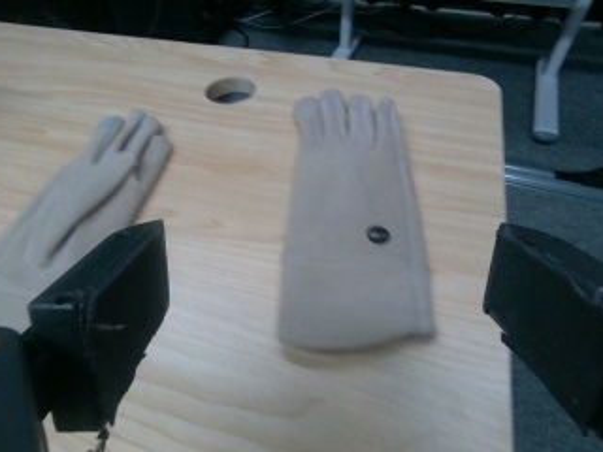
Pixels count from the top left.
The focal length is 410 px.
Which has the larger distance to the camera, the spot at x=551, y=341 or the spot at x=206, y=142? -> The spot at x=206, y=142.
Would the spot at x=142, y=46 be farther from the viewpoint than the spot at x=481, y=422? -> Yes.
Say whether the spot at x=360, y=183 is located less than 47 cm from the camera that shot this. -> Yes.
